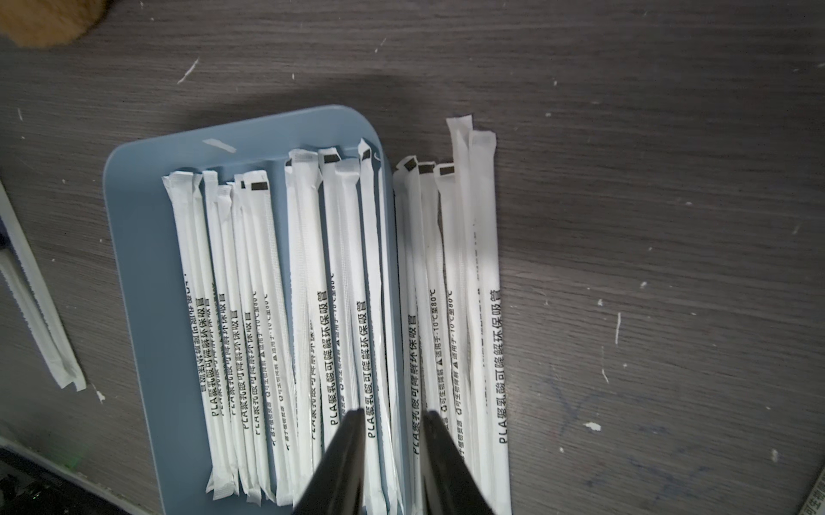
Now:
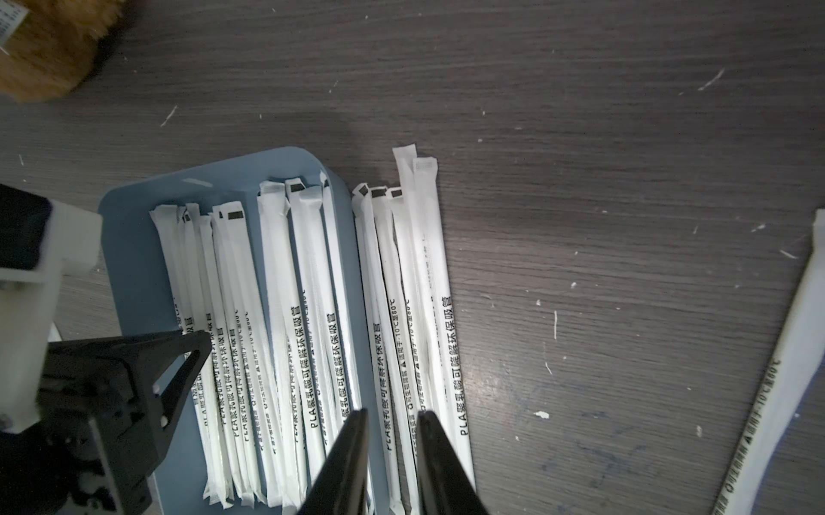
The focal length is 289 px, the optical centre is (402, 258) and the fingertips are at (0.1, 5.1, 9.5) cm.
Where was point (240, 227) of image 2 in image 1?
[264, 200]
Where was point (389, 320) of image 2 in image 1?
[429, 312]
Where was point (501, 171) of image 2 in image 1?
[570, 151]
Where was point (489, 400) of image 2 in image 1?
[533, 406]
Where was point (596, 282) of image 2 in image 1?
[670, 282]
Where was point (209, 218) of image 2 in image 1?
[229, 188]
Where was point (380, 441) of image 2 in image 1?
[406, 444]
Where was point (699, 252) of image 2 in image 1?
[797, 255]
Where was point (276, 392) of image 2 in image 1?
[294, 384]
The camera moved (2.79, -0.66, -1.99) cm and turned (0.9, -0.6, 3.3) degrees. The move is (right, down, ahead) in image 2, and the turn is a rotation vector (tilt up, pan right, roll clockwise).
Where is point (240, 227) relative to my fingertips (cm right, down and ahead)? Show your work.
Match in image 1: (264, 200)
Lens distortion: small
Without the rotation = (264, 200) rotated by (-0.9, 0.6, -3.3) degrees = (265, 213)
Parallax in x = 265 − 240 = 25 px
Pixels from centre = 265 − 402 = -137 px
Depth = (focal length × move right − pixels from centre × move ahead) ÷ parallax = (289 × 2.79 − (-137) × (-1.99)) ÷ 25 = (806.31 − 272.63) ÷ 25 = 533.68 ÷ 25 = 21.3 cm
Right of the camera ≈ -11.9 cm
Down from the camera ≈ -2.1 cm
Offset = (right, down, depth) − fingertips = (-11.9, -2.1, 21.3) − (0.1, 5.1, 9.5) = (-12.0, -7.2, 11.8) cm
Between the fingers? no
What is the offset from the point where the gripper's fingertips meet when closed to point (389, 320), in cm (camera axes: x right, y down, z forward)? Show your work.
Match in image 1: (429, 312)
Lens distortion: small
Without the rotation = (429, 312) rotated by (-0.9, 0.6, -3.3) degrees = (435, 315)
Parallax in x = 435 − 389 = 46 px
Pixels from centre = 435 − 402 = 33 px
Depth = (focal length × move right − pixels from centre × move ahead) ÷ parallax = (289 × 2.79 − 33 × (-1.99)) ÷ 46 = (806.31 − (-65.67)) ÷ 46 = 871.98 ÷ 46 = 19.0 cm
Right of the camera ≈ -0.8 cm
Down from the camera ≈ 3.8 cm
Offset = (right, down, depth) − fingertips = (-0.8, 3.8, 19.0) − (0.1, 5.1, 9.5) = (-0.9, -1.3, 9.5) cm
Between the fingers? no
